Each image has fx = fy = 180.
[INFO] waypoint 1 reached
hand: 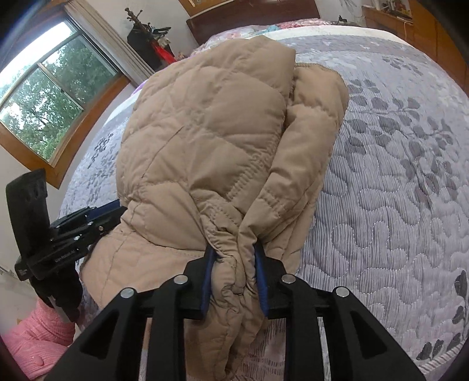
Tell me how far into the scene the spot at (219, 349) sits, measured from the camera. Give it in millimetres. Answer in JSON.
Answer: {"estimate_mm": 84}
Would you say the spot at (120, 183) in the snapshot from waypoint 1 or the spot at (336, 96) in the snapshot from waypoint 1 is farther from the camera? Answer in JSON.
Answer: {"estimate": "spot at (120, 183) in the snapshot from waypoint 1"}
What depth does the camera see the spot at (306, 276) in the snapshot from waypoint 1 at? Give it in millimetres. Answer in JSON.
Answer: {"estimate_mm": 125}
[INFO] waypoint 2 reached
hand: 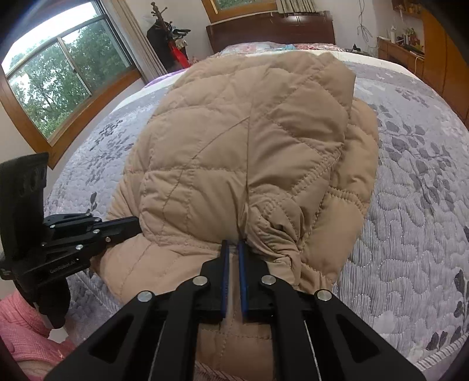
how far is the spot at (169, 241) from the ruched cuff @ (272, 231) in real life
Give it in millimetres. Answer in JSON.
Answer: {"estimate_mm": 88}
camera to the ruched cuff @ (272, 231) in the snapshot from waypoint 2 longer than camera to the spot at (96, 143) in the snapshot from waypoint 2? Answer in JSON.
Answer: {"estimate": false}
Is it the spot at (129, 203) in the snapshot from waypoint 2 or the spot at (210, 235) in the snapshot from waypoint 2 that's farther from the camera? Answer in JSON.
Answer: {"estimate": "spot at (129, 203) in the snapshot from waypoint 2"}
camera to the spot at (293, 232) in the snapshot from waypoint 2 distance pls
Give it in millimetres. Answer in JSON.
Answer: {"estimate_mm": 109}
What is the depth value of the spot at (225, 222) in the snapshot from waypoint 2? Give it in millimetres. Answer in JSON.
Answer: {"estimate_mm": 129}
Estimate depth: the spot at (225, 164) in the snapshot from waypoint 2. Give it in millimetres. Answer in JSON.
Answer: {"estimate_mm": 137}
